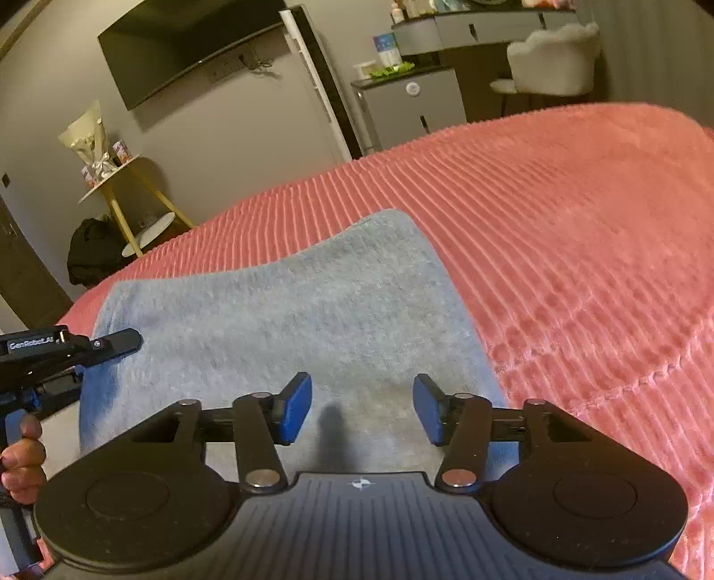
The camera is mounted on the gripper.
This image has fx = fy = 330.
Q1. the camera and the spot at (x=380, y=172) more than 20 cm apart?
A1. Yes.

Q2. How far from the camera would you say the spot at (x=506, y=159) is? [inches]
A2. Roughly 14.7 in from the viewpoint.

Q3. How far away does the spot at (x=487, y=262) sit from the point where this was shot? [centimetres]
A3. It's about 25.3 cm away.

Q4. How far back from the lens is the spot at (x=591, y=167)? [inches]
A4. The spot at (x=591, y=167) sits about 12.1 in away.

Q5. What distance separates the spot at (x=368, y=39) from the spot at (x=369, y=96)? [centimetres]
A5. It comes to 47.7 cm.

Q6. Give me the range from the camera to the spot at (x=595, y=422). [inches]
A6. The depth is 5.6 in.

